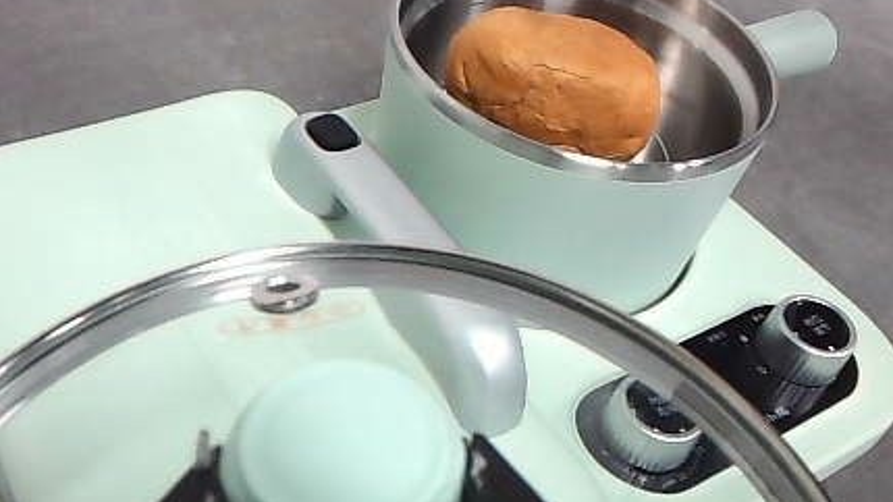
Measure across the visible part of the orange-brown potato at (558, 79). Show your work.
Real size ≈ 9.2 cm
Opposite edges: (447, 51), (661, 105)
Size in the image = √((661 − 447)² + (105 − 51)²) = 221 px
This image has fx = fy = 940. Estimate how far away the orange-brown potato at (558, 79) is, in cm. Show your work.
Distance from the camera = focal length × real size / size in the image = 940 × 9.2 / 221 = 39.1 cm
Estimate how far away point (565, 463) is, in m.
0.31
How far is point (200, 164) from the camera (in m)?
0.39
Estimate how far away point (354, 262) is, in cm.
19.7
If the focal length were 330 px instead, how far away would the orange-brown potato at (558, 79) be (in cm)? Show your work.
Distance from the camera = focal length × real size / size in the image = 330 × 9.2 / 221 = 13.7 cm
